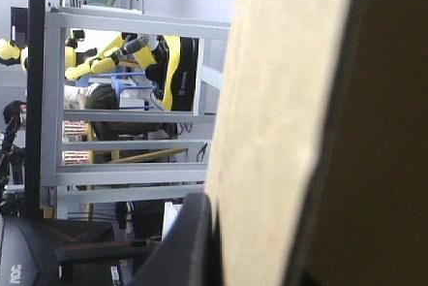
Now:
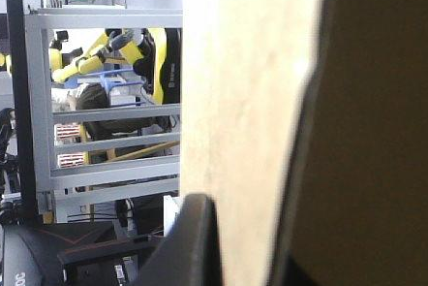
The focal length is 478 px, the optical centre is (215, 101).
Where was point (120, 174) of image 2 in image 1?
[123, 177]
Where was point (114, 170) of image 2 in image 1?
[118, 171]
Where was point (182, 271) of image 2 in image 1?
on the gripper
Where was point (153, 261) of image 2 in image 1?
on the gripper
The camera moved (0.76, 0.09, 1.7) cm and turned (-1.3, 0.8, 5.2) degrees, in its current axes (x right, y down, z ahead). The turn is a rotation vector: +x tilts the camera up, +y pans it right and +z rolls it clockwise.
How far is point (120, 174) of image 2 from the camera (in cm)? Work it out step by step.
Match in image 1: (123, 177)
Lens distortion: small
Without the rotation = (123, 177) rotated by (1.3, -0.8, -5.2) degrees = (123, 174)
Parallax in x = 123 - 120 = 3 px, too small to triangulate
Depth by eye ≈ 174.3 cm
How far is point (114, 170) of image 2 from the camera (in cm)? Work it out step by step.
Match in image 1: (118, 171)
Lens distortion: small
Without the rotation = (118, 171) rotated by (1.3, -0.8, -5.2) degrees = (118, 169)
Parallax in x = 118 - 114 = 4 px, too small to triangulate
Depth by eye ≈ 173.2 cm
